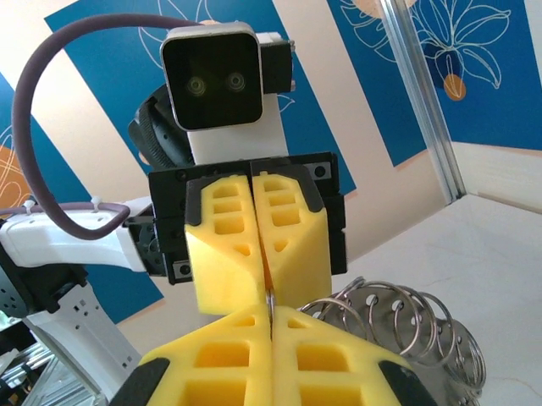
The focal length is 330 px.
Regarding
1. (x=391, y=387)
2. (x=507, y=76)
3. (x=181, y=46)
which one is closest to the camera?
(x=391, y=387)

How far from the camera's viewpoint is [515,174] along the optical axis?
66.5 centimetres

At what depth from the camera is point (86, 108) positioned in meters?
0.668

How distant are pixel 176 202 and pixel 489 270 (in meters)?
0.606

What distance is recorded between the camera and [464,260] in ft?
2.042

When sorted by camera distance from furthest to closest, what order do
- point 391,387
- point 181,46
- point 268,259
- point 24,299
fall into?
point 24,299
point 181,46
point 268,259
point 391,387

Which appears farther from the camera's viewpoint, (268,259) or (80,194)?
(80,194)

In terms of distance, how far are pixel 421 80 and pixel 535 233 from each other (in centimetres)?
39.5

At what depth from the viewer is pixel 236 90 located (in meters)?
0.151

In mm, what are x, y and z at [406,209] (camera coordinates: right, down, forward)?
(358, 16, 863)

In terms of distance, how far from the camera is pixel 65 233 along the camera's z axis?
13.13 inches

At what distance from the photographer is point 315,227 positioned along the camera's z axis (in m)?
0.116

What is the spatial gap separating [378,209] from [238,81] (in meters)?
0.758

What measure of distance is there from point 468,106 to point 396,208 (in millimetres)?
288

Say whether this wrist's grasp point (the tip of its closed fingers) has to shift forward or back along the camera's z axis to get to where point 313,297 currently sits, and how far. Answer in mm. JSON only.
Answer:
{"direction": "forward", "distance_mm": 20}

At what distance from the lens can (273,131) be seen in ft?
0.569

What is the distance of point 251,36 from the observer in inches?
5.50

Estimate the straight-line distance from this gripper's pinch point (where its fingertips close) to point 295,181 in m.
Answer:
0.065

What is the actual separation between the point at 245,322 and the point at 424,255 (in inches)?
27.48

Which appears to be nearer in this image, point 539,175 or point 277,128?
point 277,128

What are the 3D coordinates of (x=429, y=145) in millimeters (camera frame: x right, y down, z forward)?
(399, -142, 823)

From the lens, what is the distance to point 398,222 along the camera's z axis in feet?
2.843

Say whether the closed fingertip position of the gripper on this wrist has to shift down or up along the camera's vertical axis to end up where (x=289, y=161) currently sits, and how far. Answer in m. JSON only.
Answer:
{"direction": "up", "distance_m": 0.054}

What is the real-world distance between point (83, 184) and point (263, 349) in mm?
750

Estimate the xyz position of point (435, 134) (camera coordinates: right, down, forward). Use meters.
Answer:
(0.403, -0.167, 0.802)

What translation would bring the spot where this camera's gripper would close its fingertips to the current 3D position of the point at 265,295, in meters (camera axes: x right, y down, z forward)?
(-0.002, -0.006, 0.005)

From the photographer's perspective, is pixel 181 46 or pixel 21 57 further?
pixel 21 57
